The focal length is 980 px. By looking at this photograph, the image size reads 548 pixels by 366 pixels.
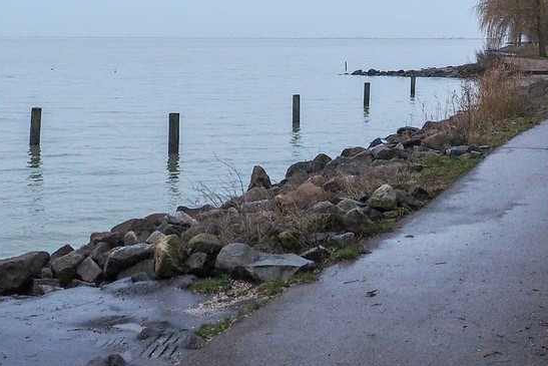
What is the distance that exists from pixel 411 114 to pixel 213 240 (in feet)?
112

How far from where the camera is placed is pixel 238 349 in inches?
274

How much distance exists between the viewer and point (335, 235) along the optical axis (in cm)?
1039

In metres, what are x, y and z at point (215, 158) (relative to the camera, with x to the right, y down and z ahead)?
(-1.58, -0.66, 26.50)

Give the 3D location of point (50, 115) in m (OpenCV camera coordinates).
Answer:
(-9.88, -2.96, 42.77)

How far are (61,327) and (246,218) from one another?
3.02 meters

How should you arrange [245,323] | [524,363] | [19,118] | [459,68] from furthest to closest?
1. [459,68]
2. [19,118]
3. [245,323]
4. [524,363]

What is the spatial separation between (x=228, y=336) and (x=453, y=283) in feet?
7.32

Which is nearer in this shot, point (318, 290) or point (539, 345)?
point (539, 345)

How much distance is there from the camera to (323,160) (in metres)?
21.0

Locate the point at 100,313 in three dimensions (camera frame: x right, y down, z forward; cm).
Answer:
(-159, 119, 903)

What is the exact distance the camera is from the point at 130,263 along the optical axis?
36.0ft

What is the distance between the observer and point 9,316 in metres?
9.47

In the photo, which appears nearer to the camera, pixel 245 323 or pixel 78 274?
pixel 245 323

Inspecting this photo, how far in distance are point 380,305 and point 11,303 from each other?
428 centimetres

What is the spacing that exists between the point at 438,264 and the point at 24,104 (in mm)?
42359

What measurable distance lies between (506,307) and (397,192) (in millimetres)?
5201

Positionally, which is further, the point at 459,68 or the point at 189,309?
the point at 459,68

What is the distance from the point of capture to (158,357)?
284 inches

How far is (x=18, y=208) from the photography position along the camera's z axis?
19.6m

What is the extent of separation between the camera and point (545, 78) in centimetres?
4109

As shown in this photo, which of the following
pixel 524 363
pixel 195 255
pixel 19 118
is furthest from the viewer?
pixel 19 118

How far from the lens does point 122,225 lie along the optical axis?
14.9 m
